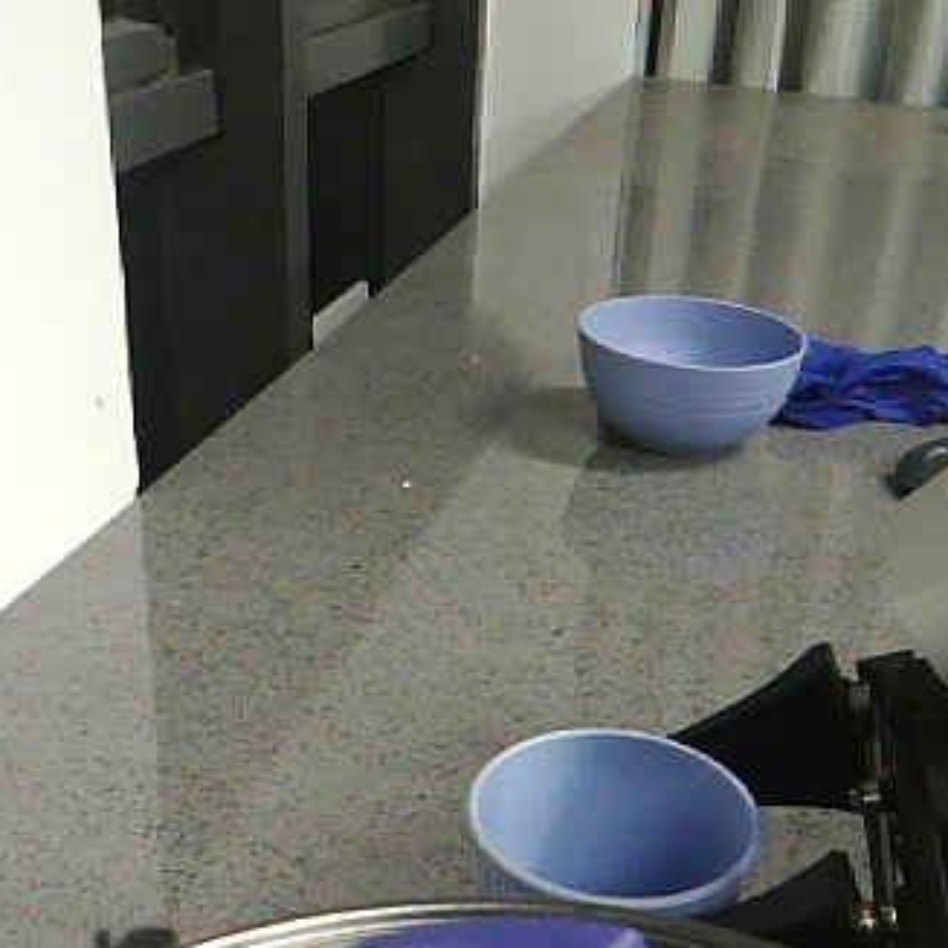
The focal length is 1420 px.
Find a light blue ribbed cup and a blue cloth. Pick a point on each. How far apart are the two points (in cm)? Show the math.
Light blue ribbed cup: at (613, 818), depth: about 44.1 cm
Blue cloth: at (845, 384), depth: about 99.0 cm
Offset in the image plane: about 29.5 cm
Depth offset = 99.0 - 44.1 = 54.9 cm
Distance = sqrt(offset in the image plane^2 + depth offset^2) = sqrt(29.5^2 + 54.9^2) = 62.3 cm
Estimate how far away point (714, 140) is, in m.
1.877
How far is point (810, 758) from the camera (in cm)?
45.0
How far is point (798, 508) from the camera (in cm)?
84.8
